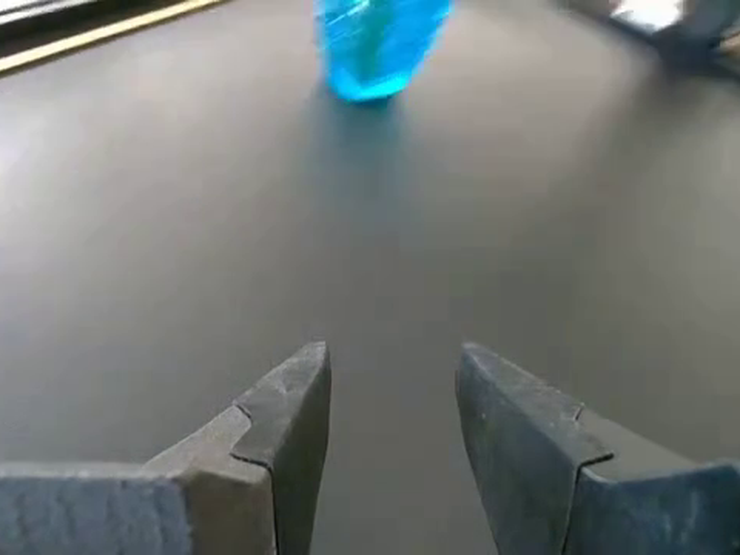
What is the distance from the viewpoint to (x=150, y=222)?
0.789 ft

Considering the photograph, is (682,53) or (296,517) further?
(682,53)

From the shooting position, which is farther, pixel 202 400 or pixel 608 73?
pixel 608 73

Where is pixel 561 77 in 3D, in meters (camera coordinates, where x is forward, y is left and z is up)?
(0.440, -0.167, 0.174)

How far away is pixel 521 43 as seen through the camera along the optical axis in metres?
0.468

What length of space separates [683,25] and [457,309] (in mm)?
481

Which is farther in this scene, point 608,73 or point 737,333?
point 608,73

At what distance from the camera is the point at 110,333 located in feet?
0.652

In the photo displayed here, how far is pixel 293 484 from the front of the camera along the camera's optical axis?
0.067 m

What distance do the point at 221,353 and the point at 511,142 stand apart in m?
0.254

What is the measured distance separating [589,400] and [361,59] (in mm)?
245

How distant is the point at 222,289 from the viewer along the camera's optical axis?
224 millimetres

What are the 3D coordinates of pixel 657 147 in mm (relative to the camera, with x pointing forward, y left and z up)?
(395, -224, 101)

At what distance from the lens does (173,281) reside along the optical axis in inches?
8.73

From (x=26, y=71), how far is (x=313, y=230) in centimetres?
21.1

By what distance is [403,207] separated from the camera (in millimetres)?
286

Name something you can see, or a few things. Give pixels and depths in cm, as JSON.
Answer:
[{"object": "blue vase", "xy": [381, 45], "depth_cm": 32.1}]

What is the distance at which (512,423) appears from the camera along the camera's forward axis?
3.07 inches
